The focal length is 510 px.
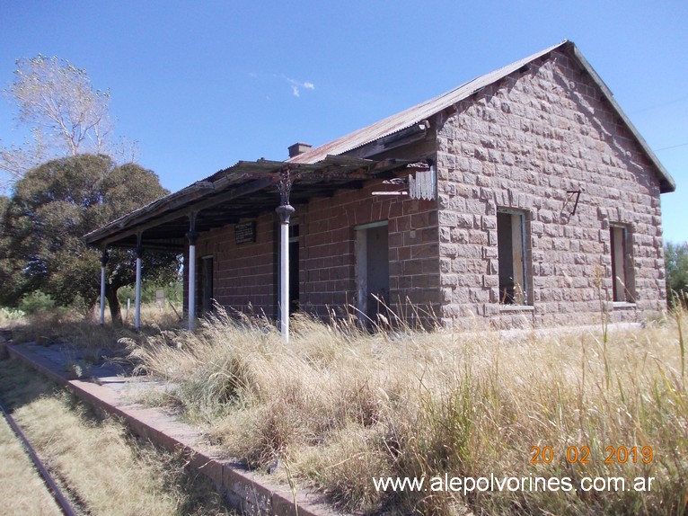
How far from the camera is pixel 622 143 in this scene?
1050 centimetres

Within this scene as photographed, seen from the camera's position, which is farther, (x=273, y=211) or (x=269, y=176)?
(x=273, y=211)

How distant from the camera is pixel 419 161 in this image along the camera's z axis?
25.0ft

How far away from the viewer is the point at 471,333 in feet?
14.1

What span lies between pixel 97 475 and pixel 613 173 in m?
10.1

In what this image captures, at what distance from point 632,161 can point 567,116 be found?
2.25 metres

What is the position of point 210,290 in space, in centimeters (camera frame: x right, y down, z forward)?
(-404, 99, 1531)

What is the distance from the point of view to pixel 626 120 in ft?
34.0

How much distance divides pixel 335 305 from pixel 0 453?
5295 mm

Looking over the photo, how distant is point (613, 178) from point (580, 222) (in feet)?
5.33

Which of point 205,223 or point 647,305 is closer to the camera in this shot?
point 647,305

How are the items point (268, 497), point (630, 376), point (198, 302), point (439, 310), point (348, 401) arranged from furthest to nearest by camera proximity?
point (198, 302), point (439, 310), point (348, 401), point (268, 497), point (630, 376)

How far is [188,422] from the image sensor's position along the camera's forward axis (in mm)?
4812

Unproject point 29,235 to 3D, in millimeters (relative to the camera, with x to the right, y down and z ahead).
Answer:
(-10542, -737, 16938)

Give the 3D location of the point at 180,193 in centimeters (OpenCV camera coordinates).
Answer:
(-286, -112, 882)

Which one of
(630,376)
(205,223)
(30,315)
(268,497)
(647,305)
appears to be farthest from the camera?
(30,315)

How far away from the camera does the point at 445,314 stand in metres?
7.21

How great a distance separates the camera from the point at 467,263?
7602 mm

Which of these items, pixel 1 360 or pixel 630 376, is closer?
pixel 630 376

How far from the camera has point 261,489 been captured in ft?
10.7

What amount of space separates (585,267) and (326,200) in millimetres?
4907

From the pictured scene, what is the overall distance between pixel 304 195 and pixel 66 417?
516 cm

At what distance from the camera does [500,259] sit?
11430 mm
